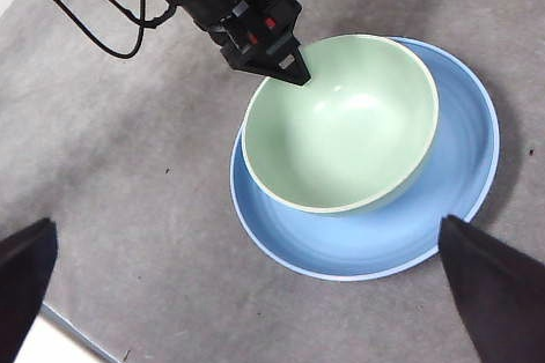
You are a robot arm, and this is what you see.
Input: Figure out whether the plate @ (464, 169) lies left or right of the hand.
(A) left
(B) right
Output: B
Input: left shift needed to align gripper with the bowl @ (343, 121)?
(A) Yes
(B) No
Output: B
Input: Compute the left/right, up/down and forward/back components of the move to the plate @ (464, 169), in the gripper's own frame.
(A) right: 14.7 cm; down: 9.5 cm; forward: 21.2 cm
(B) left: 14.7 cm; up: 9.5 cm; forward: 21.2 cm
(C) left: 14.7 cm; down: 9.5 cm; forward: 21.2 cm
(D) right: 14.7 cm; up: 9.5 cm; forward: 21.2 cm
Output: A
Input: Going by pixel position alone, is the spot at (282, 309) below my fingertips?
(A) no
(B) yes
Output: B
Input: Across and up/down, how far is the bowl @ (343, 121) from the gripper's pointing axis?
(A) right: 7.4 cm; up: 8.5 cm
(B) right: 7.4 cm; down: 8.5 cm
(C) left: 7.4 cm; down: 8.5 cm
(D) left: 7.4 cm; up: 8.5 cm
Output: B
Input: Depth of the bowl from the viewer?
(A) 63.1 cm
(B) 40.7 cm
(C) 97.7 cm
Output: B
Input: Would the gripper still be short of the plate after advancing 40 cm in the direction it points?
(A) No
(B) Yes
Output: A
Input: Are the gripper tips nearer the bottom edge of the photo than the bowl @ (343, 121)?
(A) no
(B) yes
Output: B
